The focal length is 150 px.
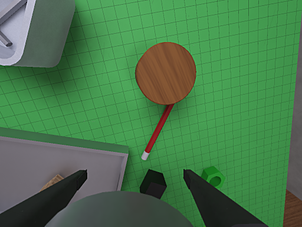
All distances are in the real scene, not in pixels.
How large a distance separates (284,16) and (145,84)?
224 millimetres

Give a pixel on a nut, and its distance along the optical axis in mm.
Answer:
(212, 173), 242 mm

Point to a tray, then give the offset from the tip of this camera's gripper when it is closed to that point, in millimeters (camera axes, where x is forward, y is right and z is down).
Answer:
[49,162], offset (71, -130, 12)

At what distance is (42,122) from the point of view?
0.199m

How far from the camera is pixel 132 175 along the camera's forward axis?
24.0 cm

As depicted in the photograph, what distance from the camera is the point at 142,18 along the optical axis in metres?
0.182

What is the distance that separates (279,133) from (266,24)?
0.579 ft

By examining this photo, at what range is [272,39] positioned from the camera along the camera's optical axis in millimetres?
211

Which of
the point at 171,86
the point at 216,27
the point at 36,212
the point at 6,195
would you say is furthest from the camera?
the point at 6,195

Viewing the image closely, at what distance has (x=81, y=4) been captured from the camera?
6.68 inches

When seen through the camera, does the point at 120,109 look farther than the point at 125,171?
No

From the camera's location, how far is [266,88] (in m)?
0.230

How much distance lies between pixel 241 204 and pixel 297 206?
2.172 metres

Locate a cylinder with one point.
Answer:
(165, 73)

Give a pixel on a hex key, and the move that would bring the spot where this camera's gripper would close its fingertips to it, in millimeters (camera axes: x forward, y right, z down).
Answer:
[7, 14], offset (16, -137, -161)

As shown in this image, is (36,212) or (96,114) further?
(96,114)

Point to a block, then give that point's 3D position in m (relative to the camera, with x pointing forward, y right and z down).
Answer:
(153, 184), at (0.213, 0.004, 0.101)

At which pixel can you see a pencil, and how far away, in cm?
(157,131), 21.6 cm

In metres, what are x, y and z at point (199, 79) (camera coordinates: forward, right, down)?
(0.212, 0.069, -0.048)

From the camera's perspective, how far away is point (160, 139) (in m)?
0.229

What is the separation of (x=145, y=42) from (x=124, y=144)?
5.71 inches

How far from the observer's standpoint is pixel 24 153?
0.670 ft

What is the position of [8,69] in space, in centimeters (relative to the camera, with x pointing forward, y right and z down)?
(17.8, -17.1, -5.2)
